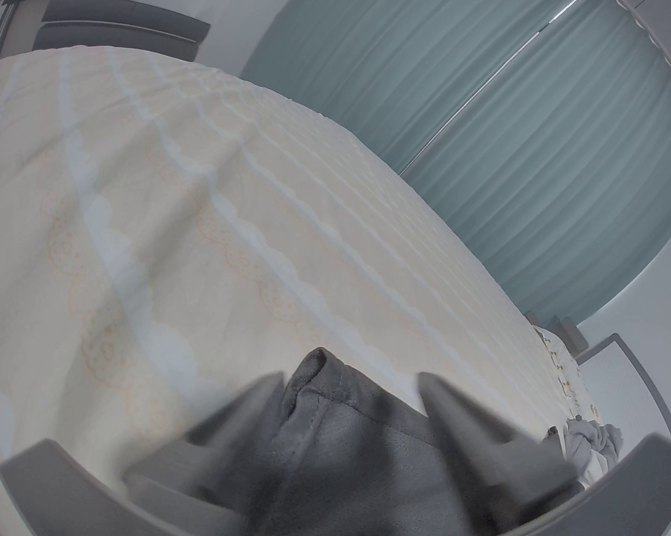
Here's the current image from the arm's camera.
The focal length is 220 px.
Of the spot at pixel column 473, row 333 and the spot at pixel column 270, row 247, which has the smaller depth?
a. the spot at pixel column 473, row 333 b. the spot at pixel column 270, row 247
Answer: b
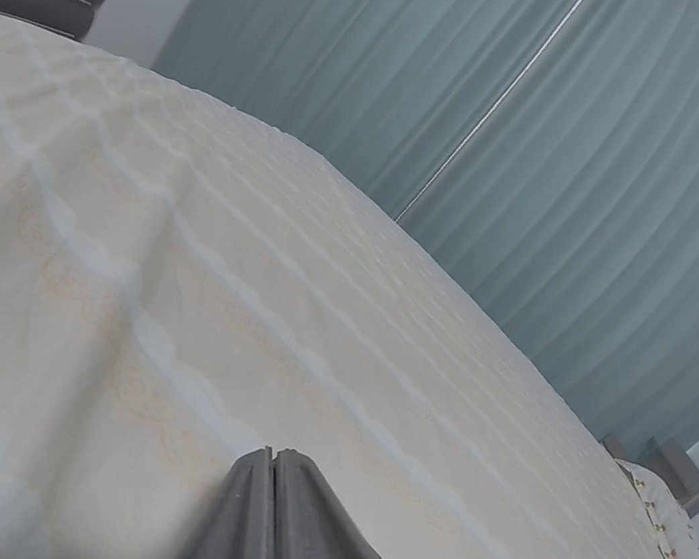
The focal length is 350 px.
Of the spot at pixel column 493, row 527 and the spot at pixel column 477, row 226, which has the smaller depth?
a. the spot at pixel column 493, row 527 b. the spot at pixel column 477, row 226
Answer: a
